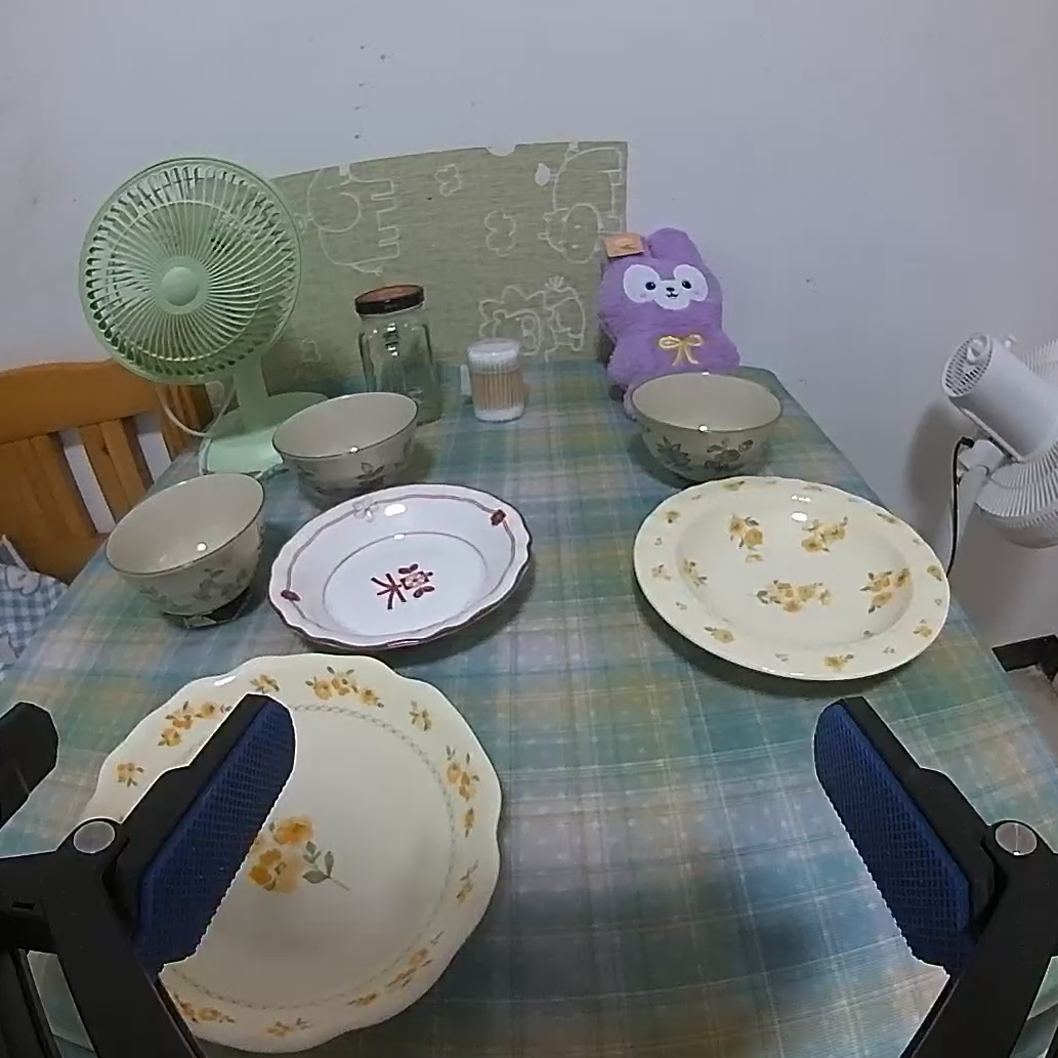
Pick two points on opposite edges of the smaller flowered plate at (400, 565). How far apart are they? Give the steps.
Real size ≈ 17.2 cm
Edges: (277, 608), (525, 525)
Apparent size = √((525 − 277)² + (608 − 525)²) = 262 px
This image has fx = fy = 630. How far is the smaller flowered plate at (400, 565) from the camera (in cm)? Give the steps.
Distance = focal length × real size / apparent size = 630 × 17.2 / 262 = 41.4 cm
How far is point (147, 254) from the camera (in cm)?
42.6
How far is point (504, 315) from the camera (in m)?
0.721
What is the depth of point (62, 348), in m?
0.685
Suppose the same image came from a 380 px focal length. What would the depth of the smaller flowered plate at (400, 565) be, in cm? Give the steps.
Distance = focal length × real size / apparent size = 380 × 17.2 / 262 = 24.9 cm
